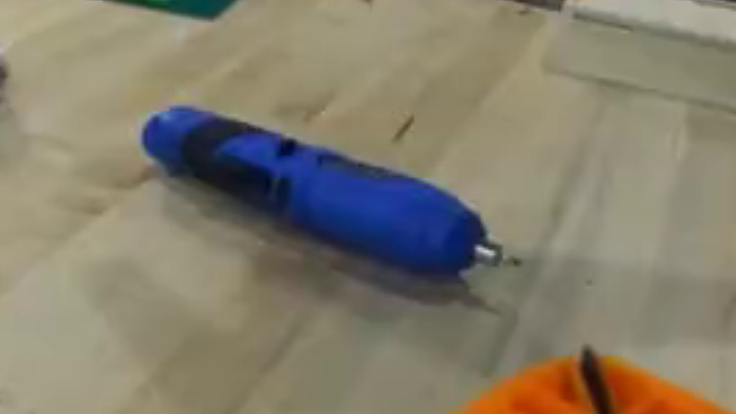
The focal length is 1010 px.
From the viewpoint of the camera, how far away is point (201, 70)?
0.735 meters

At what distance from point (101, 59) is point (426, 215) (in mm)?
329

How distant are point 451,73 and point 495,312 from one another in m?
0.321

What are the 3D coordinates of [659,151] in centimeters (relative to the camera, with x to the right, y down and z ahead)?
(20.1, -3.7, 71.3)

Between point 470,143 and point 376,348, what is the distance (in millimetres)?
253

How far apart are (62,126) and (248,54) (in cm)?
18.5

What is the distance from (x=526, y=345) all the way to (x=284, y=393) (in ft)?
0.412

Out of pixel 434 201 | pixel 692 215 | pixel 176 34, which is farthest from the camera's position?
pixel 176 34

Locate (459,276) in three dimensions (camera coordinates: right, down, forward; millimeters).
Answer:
(48, 37, 536)

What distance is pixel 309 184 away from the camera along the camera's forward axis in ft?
1.750

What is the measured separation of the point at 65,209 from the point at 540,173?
0.974 ft

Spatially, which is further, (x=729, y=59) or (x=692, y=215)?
(x=729, y=59)

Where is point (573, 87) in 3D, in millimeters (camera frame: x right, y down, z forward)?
(158, -90, 799)

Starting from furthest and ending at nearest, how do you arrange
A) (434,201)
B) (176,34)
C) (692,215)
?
(176,34) → (692,215) → (434,201)

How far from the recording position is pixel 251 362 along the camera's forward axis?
0.448 metres

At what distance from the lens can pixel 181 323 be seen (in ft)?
1.530

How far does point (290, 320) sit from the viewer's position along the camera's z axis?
0.480 m

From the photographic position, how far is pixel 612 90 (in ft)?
2.634

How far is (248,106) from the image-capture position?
69.3cm

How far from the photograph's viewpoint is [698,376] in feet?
1.588

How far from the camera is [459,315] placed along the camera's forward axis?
0.504m

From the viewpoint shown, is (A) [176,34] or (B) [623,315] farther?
(A) [176,34]
